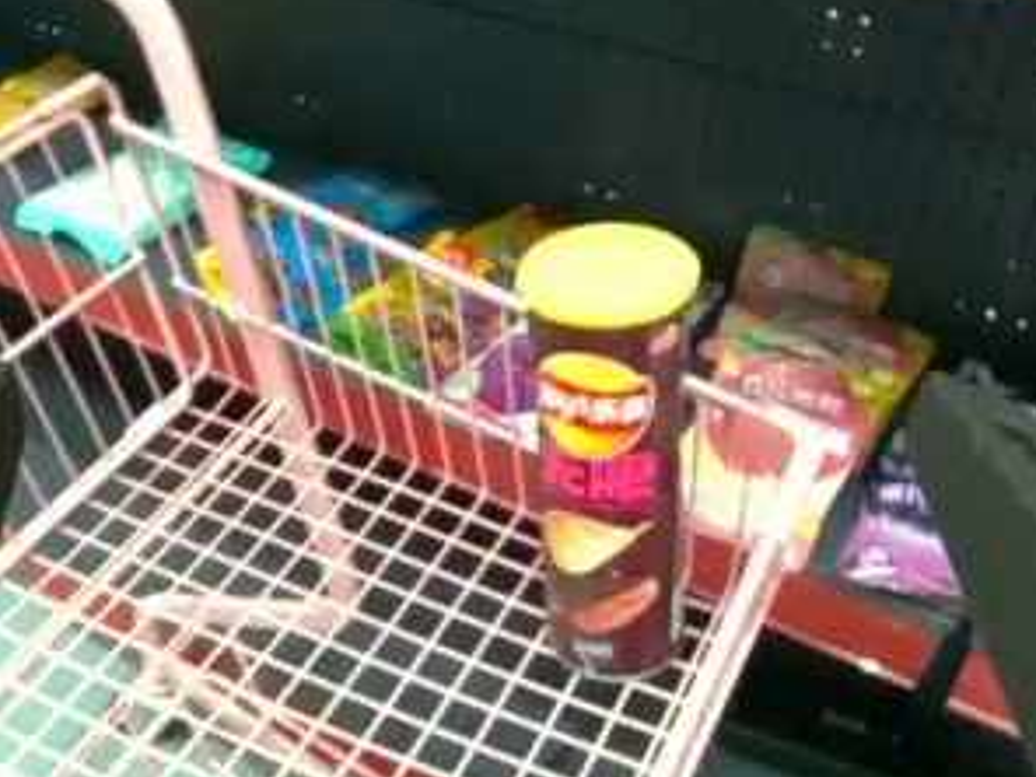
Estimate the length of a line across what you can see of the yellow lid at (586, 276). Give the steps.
Real size ≈ 6.7 cm
Opposite edges: (516, 276), (698, 276)
Size in the image = 698 - 516 = 182 px
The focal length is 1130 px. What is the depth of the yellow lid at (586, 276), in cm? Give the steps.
Depth = focal length * real size / size in the image = 1130 * 6.7 / 182 = 41.6 cm
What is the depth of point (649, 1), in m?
0.825
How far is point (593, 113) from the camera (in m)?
0.899
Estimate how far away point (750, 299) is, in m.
0.886
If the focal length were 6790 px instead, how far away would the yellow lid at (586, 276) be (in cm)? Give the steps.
Depth = focal length * real size / size in the image = 6790 * 6.7 / 182 = 250.0 cm
